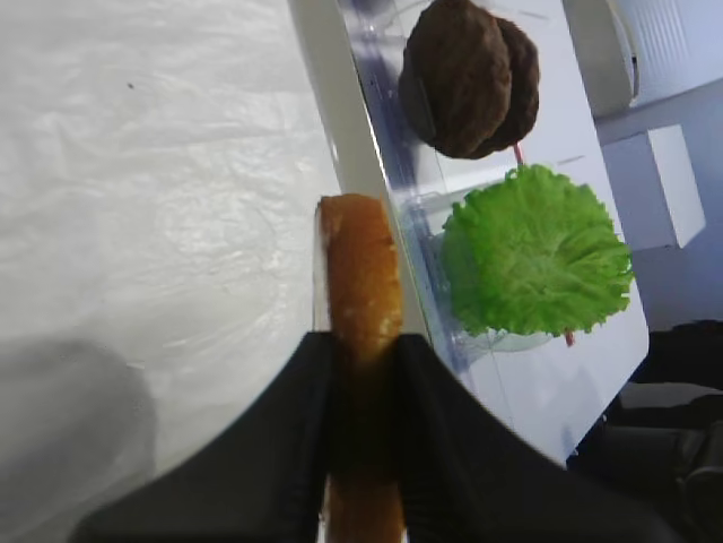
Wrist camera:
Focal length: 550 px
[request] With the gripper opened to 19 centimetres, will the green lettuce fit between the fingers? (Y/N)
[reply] Y
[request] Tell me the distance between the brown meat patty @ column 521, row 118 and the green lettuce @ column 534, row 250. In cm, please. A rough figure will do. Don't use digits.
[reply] eight centimetres
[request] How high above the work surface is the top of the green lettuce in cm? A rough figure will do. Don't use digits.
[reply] eleven centimetres
